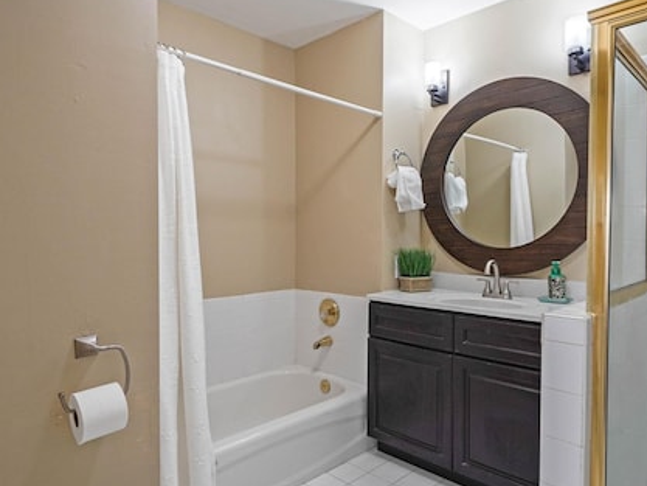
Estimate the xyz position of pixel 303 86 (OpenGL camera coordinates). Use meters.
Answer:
(-0.13, 1.09, -3.10)

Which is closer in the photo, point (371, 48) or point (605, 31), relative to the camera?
point (605, 31)

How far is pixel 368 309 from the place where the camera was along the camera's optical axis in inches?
102

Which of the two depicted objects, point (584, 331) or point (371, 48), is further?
point (371, 48)

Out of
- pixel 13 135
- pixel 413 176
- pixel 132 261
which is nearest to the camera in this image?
pixel 13 135

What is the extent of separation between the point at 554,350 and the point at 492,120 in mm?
1435

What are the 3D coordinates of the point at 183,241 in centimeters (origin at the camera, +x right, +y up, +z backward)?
(-52, 1, -171)

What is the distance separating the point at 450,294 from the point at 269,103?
5.59 ft

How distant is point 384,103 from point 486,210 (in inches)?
34.1

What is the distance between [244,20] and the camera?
108 inches

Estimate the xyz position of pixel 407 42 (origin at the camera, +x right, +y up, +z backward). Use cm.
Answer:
(52, 124, -274)

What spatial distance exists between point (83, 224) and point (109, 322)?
0.29 m

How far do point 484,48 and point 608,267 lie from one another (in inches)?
60.8

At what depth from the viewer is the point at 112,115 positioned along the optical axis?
133cm

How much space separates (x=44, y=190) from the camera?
47.4 inches

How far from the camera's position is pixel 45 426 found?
1223mm

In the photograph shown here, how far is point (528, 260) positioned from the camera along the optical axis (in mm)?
2376

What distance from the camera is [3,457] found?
1.15m

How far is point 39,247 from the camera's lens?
3.94 ft

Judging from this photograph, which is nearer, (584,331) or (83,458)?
(83,458)

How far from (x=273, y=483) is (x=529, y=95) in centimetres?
236

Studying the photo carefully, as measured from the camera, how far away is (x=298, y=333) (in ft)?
10.3

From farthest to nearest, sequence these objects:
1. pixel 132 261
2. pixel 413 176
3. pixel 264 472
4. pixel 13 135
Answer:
pixel 413 176 > pixel 264 472 > pixel 132 261 > pixel 13 135
